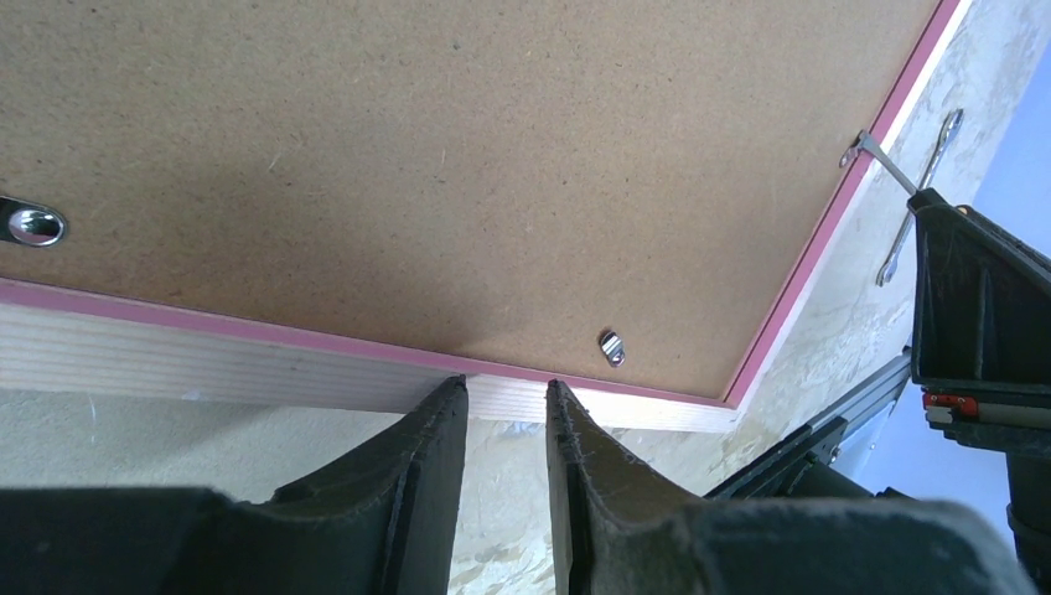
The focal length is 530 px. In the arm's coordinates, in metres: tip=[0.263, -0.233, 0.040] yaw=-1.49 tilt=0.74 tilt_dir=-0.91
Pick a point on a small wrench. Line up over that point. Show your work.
Small wrench: pixel (951, 127)
Spot straight below the gripper: (470, 360)
Gap right in the image ≈ 0.413 m
Gap up in the image ≈ 0.035 m
Image right, in the arm's axes = (cos(yaw), sin(yaw)) = (cos(-1.49), sin(-1.49)) = (0.081, -0.997)
Image up, in the arm's axes = (-sin(yaw), cos(yaw)) = (0.997, 0.081)
Move = gap right × image right + gap up × image up = 0.413 × (0.081, -0.997) + 0.035 × (0.997, 0.081) = (0.068, -0.409) m
Goal = tip + move = (0.263, -0.233) + (0.068, -0.409) = (0.331, -0.642) m
Distance to move = √(0.068² + (-0.409)²) = 0.415 m
Lined up before the move (within 0.02 m)? 0.415 ≥ 0.02, so no
